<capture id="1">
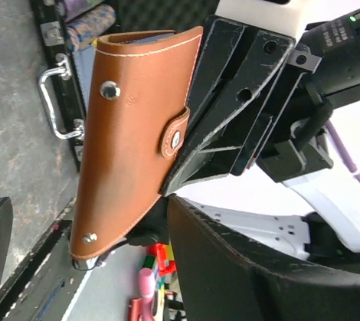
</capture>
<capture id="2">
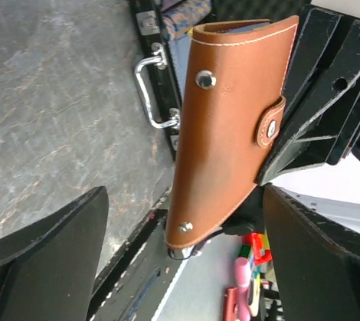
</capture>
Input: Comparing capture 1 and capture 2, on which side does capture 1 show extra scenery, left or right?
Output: right
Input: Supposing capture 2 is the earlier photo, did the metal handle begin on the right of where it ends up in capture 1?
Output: yes
